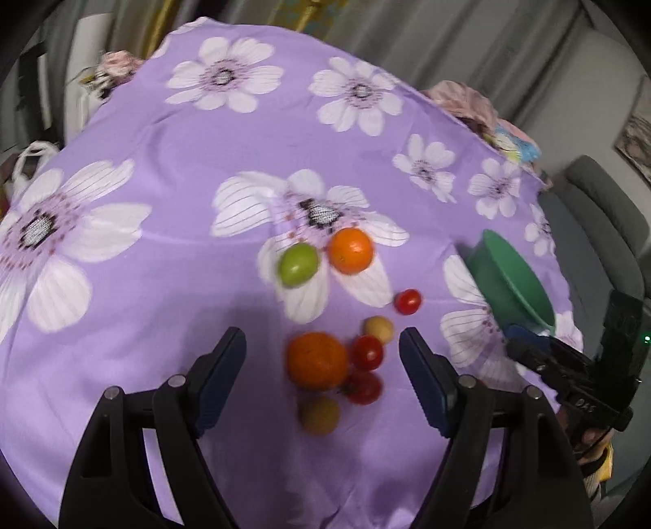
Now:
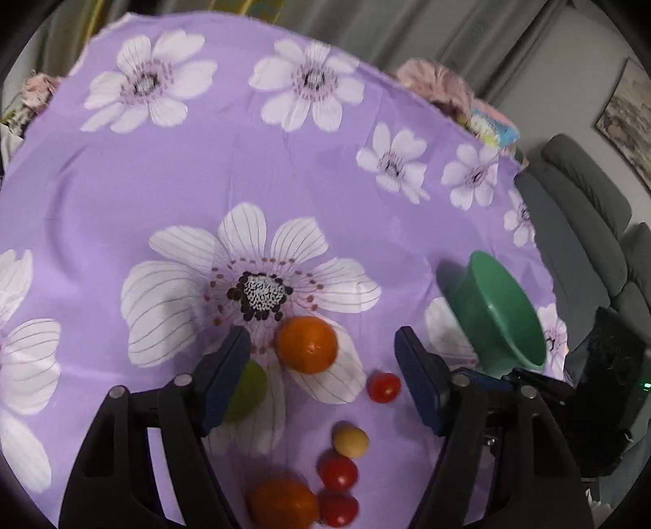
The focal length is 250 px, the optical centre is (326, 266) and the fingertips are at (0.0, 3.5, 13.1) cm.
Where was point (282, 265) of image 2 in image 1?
[335, 204]
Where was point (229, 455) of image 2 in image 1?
[279, 310]
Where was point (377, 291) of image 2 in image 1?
[405, 235]
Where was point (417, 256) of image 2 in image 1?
[441, 232]
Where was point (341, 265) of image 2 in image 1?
[378, 216]
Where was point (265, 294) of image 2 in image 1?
[324, 211]
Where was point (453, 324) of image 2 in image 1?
[467, 277]
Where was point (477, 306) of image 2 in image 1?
[490, 270]
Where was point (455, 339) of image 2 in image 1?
[469, 289]
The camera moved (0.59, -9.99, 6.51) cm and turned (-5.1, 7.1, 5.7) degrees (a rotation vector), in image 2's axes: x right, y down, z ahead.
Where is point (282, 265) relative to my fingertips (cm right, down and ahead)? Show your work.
Match in image 1: (335, 204)
Lens distortion: small
Corrected for the turn = (335, 204) rotated by (5.1, -7.1, -5.7) degrees = (296, 180)
Parallax in y = 180 - 265 = -85 px
Pixels from centre = 180 - 266 = -86 px
Depth = (focal length × move down - pixels from centre × move ahead) / parallax = (250 × (-9.99) - (-86) × 6.51) / (-85) = (-2497.5 - (-559.86)) / (-85) = -1937.64 / (-85) = 22.8 cm
Right of the camera = (x - centre x) × depth / focal length = (282 - 326) × 22.8 / 250 = -4.0 cm
Down from the camera = (y - centre y) × depth / focal length = (265 - 266) × 22.8 / 250 = -0.1 cm
Offset = (right, down, depth) - fingertips = (-4.0, -0.1, 22.8) - (0.0, 3.5, 13.1) = (-4.0, -3.6, 9.7) cm
Between the fingers? no
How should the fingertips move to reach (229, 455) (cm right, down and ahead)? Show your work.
Match in image 1: (279, 310)
Lens distortion: too large to triangulate
Depth ≈ 11.1 cm
Right of the camera ≈ -5.9 cm
Down from the camera ≈ 11.5 cm
Offset = (right, down, depth) - fingertips = (-5.9, 11.5, 11.1) - (0.0, 3.5, 13.1) = (-5.9, 8.0, -2.0) cm
Between the fingers? no
